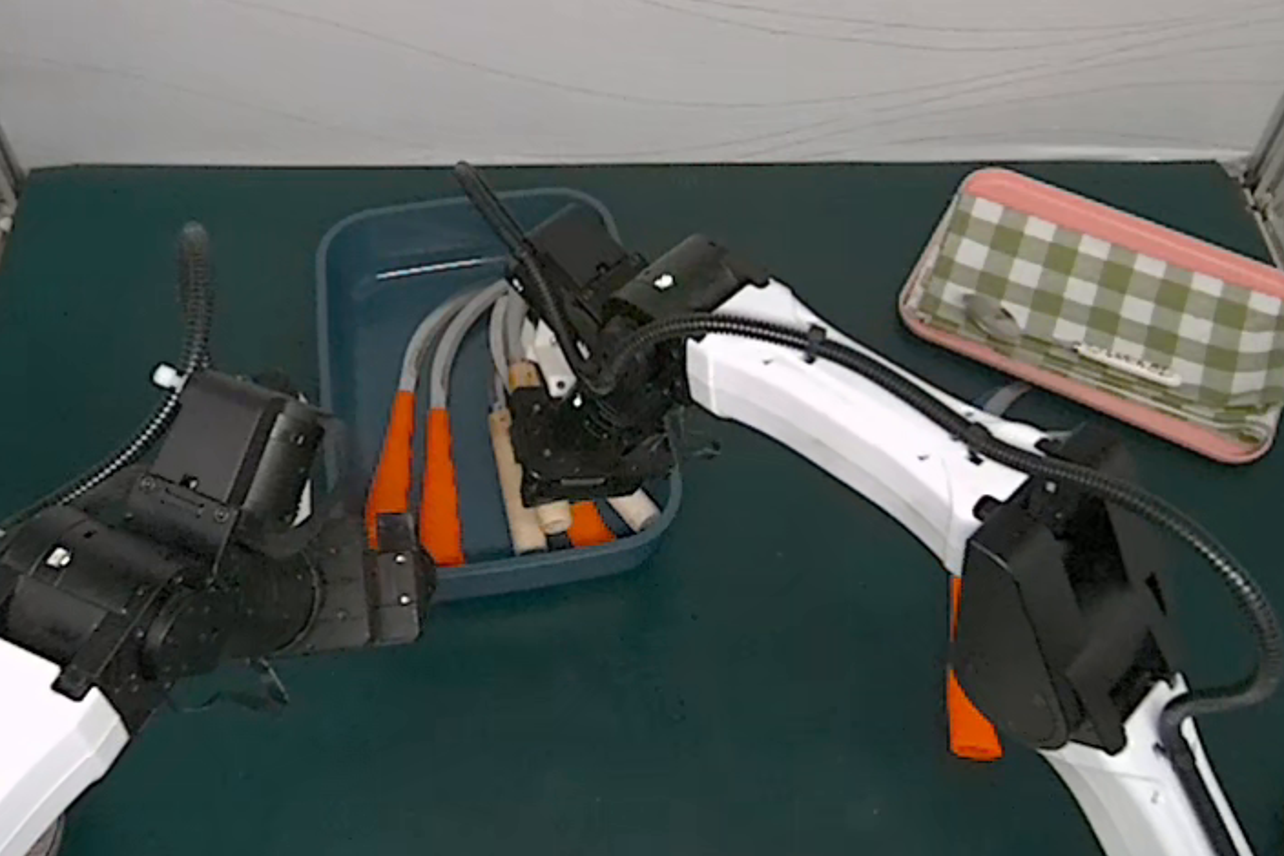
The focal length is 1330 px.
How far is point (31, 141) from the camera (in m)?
1.228
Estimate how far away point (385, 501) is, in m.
0.997
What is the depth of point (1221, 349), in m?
1.101
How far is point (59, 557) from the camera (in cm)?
51.0
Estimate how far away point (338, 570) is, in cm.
67.5
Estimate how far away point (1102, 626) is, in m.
0.597
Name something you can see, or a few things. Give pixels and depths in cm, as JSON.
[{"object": "pink tray with checkered cloth", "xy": [1115, 311], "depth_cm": 113.5}]
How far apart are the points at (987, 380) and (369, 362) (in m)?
0.508
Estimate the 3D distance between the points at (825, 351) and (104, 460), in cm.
33.5
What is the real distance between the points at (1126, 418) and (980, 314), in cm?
14.0
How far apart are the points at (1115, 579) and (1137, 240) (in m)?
0.653
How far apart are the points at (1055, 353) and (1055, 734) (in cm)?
55.8
